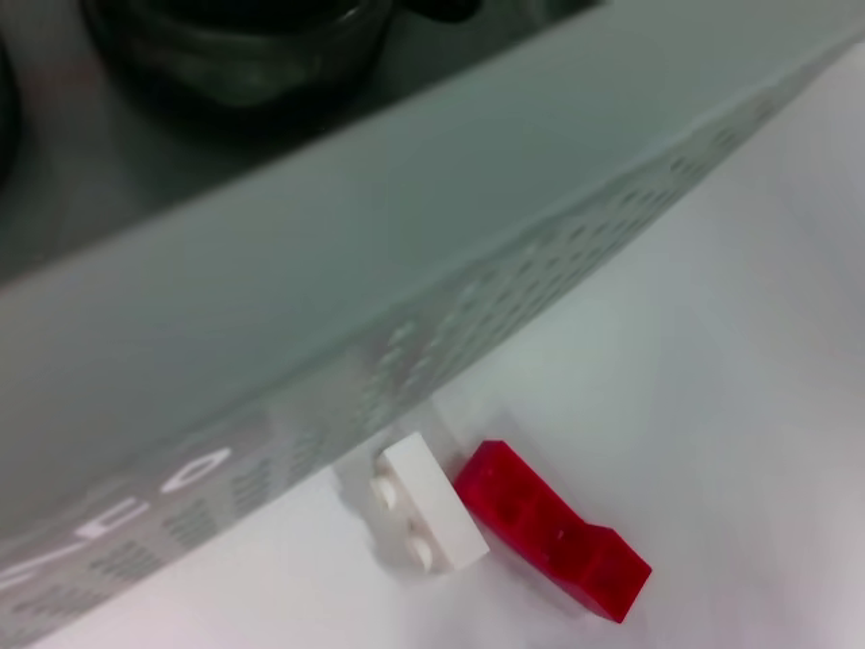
width of the red block at (554,548)? Answer: 16 millimeters
Along whichever side is longest, how long is the red block at (554,548)? Answer: 49 millimeters
how far apart the white block at (426,519) and the red block at (554,548) Answer: 33 millimeters
What's the distance from my viewpoint to the red block at (554,548)? Answer: 191 millimeters
